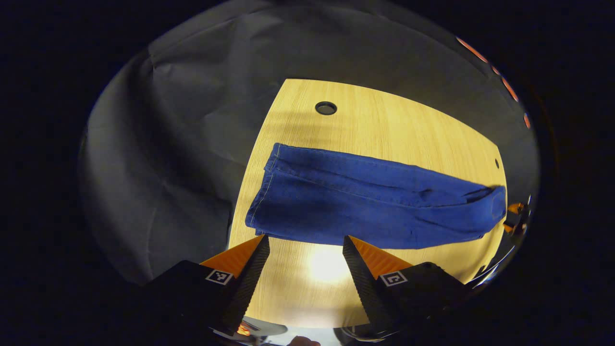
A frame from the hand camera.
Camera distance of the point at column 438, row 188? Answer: 28.9 cm
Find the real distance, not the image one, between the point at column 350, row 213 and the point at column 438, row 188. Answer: 26.1 cm
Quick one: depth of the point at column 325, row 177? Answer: 30.5 cm
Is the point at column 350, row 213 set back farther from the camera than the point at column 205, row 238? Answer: no
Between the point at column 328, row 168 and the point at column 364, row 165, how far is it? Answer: 8.0 cm
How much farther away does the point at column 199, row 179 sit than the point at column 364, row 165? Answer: 27.9 cm
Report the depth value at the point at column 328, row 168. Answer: 31.1 cm
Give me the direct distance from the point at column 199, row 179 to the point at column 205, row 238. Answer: 36.7 cm
